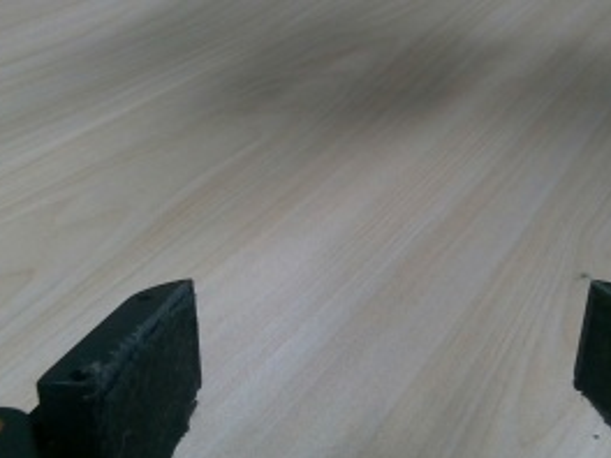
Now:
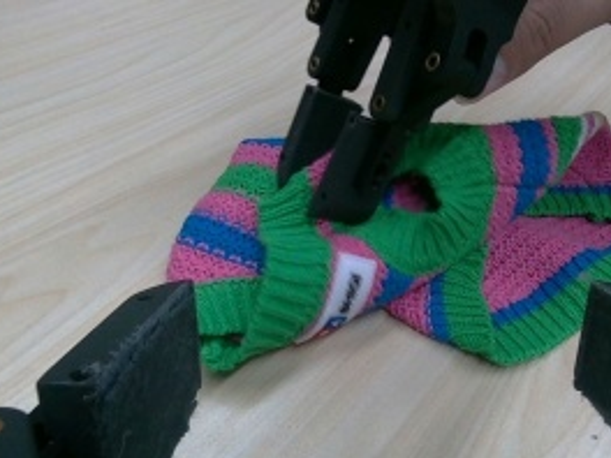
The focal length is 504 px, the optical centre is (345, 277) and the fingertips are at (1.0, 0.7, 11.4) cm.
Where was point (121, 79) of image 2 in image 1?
[92, 41]
